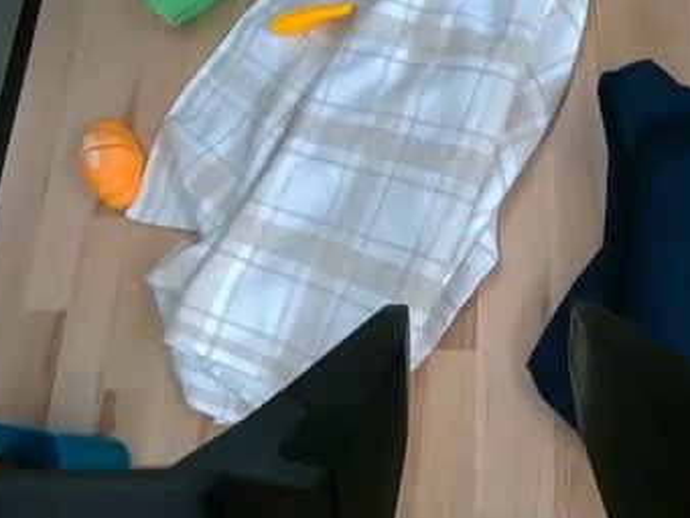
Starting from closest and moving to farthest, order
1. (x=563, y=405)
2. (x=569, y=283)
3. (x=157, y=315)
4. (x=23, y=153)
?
(x=563, y=405) < (x=569, y=283) < (x=157, y=315) < (x=23, y=153)

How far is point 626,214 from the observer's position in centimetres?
34.0

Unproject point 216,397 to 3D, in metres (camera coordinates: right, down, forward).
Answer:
(-0.078, 0.086, 0.433)

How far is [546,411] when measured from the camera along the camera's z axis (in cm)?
36.0

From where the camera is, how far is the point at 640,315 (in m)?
0.32

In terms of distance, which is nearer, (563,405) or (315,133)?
(563,405)

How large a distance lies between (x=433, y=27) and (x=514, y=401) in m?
0.24

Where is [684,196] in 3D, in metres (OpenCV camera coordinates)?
(0.177, -0.032, 0.320)

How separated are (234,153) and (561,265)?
24.3 centimetres

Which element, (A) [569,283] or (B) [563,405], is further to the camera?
(A) [569,283]

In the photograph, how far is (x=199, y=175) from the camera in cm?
47.9

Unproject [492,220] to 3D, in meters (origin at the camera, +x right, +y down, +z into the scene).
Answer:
(0.089, -0.023, 0.386)

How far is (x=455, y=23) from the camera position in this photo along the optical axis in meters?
0.41

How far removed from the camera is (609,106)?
35.3 centimetres

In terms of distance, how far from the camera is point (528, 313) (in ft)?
1.24

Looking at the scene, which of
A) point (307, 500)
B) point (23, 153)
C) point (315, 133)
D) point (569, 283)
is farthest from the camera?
point (23, 153)

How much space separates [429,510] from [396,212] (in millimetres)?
172

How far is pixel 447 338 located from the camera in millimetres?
393

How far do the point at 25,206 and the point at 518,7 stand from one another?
1.362 ft

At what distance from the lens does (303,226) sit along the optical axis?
432mm

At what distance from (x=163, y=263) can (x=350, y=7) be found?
218 mm

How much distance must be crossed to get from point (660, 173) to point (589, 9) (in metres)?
0.14
